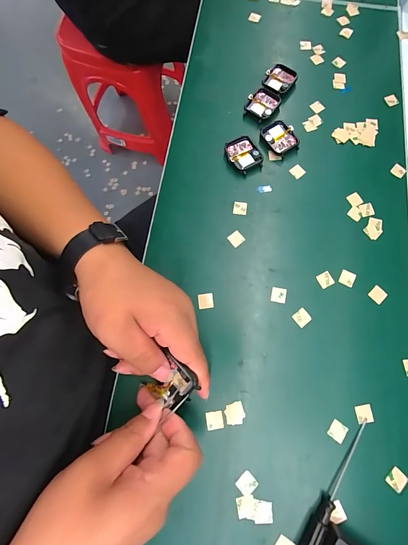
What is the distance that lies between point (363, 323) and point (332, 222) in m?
0.12

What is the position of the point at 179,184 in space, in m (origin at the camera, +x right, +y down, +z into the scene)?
(-0.025, -0.111, 0.349)

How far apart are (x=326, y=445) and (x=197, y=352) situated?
0.15 m

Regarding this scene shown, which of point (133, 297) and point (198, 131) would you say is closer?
point (133, 297)

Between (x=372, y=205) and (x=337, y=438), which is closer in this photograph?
(x=337, y=438)

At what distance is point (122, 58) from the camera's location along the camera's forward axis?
2.479 ft

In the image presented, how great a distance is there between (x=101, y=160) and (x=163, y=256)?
1.02m

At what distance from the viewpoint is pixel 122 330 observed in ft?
0.78

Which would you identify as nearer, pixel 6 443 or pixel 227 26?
pixel 6 443

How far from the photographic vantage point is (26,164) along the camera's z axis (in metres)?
0.31

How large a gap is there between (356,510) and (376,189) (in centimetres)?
32.8

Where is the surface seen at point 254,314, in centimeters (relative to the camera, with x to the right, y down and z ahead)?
(5.7, 4.2, 29.9)

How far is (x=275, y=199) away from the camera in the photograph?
0.33 metres

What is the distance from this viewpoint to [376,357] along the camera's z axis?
0.899 ft

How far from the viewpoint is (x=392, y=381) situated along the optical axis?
268 millimetres

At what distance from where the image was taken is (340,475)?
260 millimetres

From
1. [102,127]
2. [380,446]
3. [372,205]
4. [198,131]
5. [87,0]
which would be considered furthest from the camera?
[102,127]

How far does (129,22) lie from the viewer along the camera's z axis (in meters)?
0.66

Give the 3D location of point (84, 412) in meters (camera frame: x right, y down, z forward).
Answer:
(-0.095, 0.115, 0.268)

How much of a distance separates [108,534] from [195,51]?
1.687ft

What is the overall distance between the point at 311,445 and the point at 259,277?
0.548 ft

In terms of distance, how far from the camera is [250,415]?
282mm

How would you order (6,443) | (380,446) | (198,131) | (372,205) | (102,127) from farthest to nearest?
(102,127)
(198,131)
(372,205)
(380,446)
(6,443)
